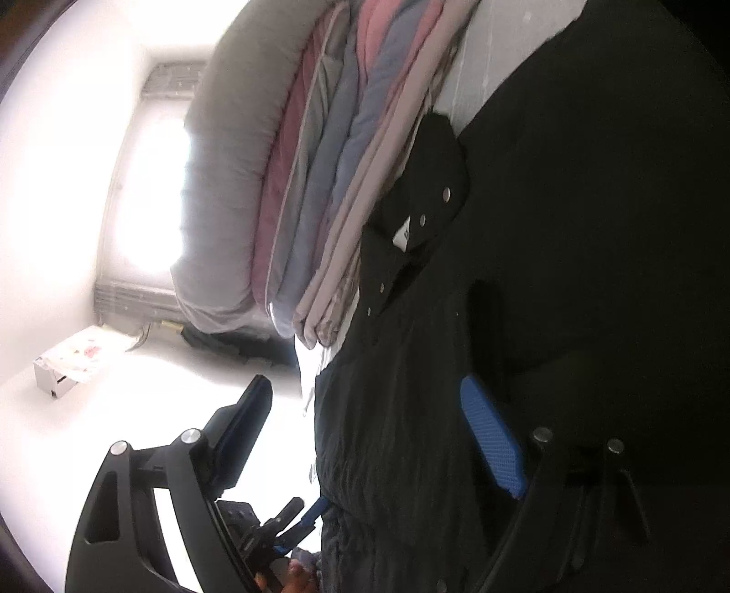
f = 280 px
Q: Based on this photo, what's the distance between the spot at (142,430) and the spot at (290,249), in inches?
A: 60.7 in
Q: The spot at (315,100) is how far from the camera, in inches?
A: 14.7 in
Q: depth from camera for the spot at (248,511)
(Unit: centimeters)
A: 25.0 cm
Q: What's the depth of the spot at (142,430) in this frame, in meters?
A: 1.150 m
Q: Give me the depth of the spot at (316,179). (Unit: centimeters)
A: 48.4 cm
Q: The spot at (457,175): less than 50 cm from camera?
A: yes
